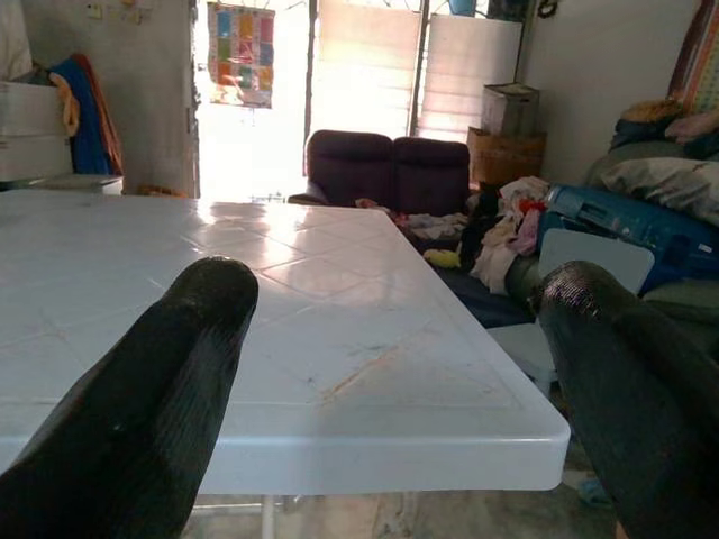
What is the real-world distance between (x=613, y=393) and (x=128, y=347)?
77mm

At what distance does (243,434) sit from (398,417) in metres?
0.098

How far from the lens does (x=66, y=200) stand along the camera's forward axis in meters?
0.868

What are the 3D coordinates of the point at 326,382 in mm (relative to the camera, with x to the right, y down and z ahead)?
(-24, 85, 329)

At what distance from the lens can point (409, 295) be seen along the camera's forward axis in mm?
528

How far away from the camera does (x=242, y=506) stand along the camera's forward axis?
3.727 ft

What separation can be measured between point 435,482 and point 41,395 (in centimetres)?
25.2

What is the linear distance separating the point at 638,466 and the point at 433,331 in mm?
368

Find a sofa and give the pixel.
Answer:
[388,168]

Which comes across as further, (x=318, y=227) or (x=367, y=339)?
(x=318, y=227)

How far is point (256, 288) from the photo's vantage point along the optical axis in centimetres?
10.2

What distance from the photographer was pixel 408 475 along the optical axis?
0.926ft

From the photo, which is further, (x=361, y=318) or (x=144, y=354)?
(x=361, y=318)

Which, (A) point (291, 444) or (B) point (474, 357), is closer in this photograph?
(A) point (291, 444)

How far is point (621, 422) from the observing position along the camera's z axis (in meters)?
0.073

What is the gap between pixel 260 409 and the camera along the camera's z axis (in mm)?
289

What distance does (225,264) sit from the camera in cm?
9.5

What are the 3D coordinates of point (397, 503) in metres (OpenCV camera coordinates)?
(0.098, 0.622, 1.182)
